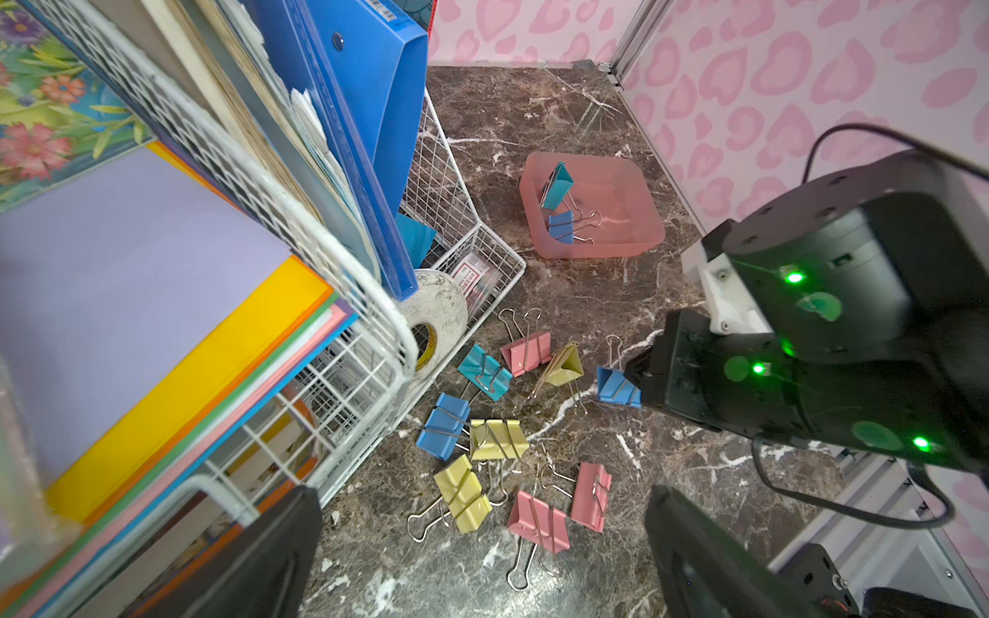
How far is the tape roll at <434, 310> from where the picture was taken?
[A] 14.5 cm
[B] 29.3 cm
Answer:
B
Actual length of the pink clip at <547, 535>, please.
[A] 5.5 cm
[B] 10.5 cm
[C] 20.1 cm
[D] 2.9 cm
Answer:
A
